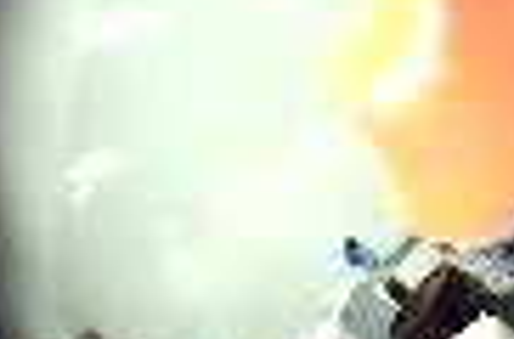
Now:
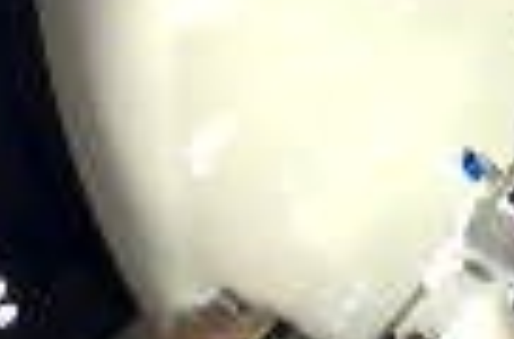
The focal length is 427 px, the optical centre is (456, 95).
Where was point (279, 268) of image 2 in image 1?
[147, 318]
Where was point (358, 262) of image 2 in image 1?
[229, 326]
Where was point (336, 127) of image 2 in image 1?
[225, 186]
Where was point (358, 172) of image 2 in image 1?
[241, 235]
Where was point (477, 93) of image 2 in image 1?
[368, 182]
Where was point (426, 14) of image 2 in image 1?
[332, 93]
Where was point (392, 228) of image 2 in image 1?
[269, 296]
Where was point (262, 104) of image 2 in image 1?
[155, 148]
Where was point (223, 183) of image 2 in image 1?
[101, 219]
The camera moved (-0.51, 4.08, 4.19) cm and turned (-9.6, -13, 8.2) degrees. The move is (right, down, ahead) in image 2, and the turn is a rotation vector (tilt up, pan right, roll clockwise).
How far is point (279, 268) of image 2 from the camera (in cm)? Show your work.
Same point in image 1: (147, 318)
Lens distortion: too large to triangulate
Estimated depth ≈ 194.1 cm
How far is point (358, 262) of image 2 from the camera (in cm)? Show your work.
Same point in image 1: (229, 326)
Lens distortion: too large to triangulate
Estimated depth ≈ 160.2 cm
